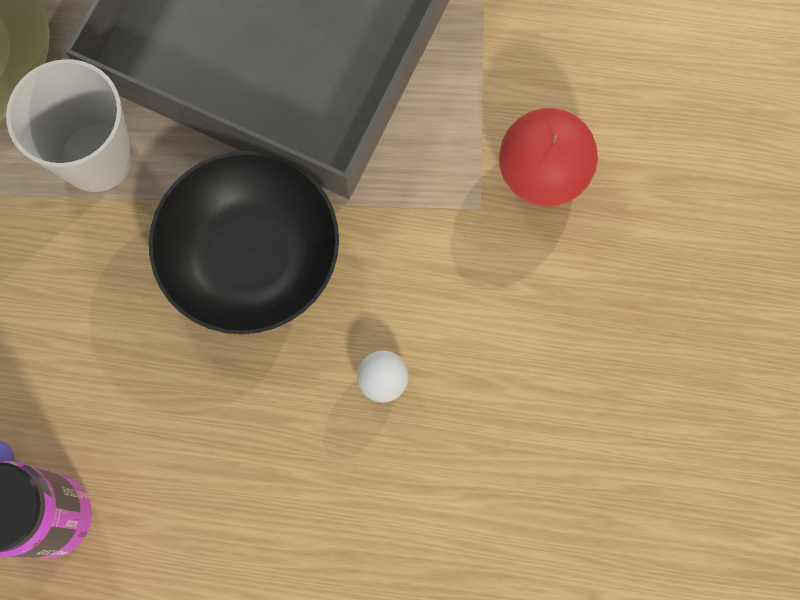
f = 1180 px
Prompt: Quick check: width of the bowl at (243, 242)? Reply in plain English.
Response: Close to 5.8 in.

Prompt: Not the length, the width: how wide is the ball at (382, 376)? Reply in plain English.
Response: Around 1.5 in, I'd say.

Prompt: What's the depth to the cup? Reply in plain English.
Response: Approximately 37.7 in.

